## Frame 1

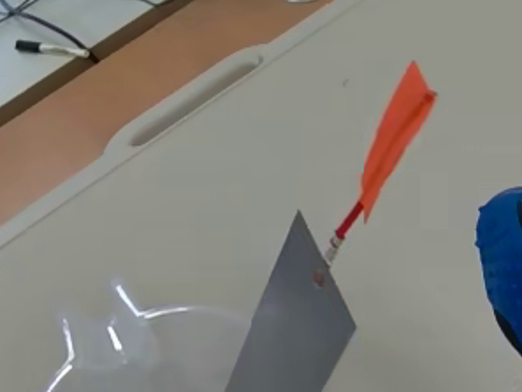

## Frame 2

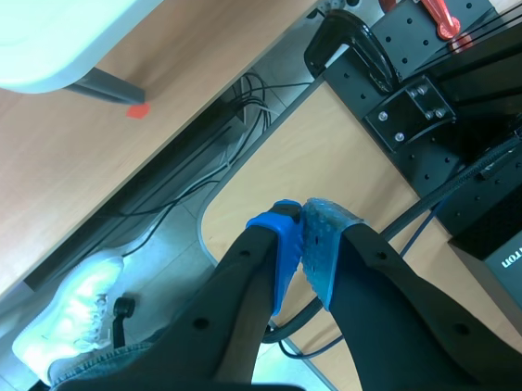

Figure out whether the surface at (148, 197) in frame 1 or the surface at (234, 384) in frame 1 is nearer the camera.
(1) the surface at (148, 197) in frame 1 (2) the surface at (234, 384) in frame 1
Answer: (2)
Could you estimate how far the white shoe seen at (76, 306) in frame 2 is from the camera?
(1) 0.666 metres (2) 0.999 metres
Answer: (1)
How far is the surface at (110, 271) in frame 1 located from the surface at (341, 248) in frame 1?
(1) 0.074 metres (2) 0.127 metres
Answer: (2)
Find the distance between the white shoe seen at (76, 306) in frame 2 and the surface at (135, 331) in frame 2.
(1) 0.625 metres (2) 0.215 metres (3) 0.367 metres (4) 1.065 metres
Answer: (1)
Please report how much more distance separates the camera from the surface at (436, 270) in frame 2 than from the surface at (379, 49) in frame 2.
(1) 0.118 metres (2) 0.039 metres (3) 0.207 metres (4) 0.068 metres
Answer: (4)
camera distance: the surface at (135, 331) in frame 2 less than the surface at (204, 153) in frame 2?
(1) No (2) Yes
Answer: (1)
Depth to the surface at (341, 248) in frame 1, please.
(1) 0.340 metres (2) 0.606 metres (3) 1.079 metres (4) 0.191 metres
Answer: (1)
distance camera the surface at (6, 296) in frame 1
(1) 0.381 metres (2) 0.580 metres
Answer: (1)
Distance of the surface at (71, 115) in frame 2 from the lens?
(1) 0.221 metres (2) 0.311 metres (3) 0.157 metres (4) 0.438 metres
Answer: (4)
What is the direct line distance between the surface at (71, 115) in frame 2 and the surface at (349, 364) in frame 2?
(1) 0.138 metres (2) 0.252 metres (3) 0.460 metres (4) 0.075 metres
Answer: (3)
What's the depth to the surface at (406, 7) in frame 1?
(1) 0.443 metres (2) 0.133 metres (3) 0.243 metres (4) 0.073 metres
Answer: (1)
